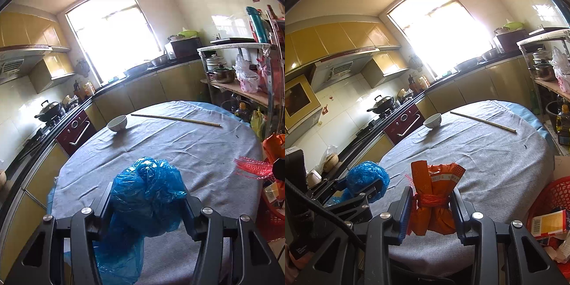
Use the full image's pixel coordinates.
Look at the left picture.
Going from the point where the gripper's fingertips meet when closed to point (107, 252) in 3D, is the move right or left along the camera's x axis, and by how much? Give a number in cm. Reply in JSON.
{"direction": "left", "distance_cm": 2.8}

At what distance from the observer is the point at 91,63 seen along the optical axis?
1.832m

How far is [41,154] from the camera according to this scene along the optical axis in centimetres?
61.3

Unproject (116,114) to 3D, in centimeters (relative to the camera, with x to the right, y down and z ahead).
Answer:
(-33.5, -36.0, 169.8)

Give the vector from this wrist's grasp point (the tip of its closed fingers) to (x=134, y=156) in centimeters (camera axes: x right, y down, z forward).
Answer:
(-2.8, 0.7, 34.8)

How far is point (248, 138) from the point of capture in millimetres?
308

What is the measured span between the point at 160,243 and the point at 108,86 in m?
1.744

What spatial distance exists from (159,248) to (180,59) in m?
1.836

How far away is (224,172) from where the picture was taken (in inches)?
10.92

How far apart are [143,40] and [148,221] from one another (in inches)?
92.45

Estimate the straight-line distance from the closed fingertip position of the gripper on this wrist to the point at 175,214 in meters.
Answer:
0.050

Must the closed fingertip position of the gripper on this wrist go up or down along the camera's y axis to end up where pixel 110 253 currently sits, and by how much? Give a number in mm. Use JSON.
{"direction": "down", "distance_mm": 38}

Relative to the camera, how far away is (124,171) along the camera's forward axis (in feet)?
0.340

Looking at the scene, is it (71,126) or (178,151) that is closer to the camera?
(178,151)

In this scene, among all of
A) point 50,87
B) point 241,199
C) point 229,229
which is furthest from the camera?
point 50,87

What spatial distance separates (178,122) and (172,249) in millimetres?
466

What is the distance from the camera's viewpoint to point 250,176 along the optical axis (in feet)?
0.755

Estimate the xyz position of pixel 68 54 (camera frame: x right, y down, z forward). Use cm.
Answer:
(-121.3, -147.0, 162.6)

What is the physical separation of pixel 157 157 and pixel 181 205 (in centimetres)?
33.7

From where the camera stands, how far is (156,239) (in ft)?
0.719

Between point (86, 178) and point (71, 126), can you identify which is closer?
point (86, 178)

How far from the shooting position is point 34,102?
1182mm

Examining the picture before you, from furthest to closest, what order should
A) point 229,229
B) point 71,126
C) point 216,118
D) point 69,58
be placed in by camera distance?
point 69,58
point 71,126
point 216,118
point 229,229

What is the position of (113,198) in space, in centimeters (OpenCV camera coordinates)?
(-2.0, 3.8, 8.6)

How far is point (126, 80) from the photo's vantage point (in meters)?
1.507

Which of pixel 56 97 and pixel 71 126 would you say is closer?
pixel 71 126

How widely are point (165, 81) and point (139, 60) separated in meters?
0.773
